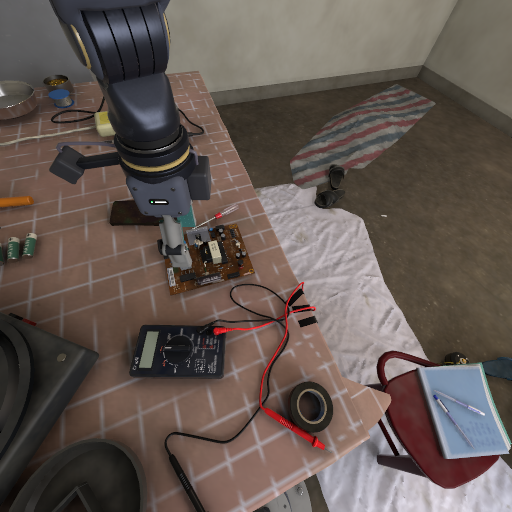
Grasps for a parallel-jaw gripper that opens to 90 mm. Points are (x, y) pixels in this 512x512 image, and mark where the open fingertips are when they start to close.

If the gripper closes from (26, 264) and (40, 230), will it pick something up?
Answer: Yes

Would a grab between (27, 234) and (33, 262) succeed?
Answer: Yes

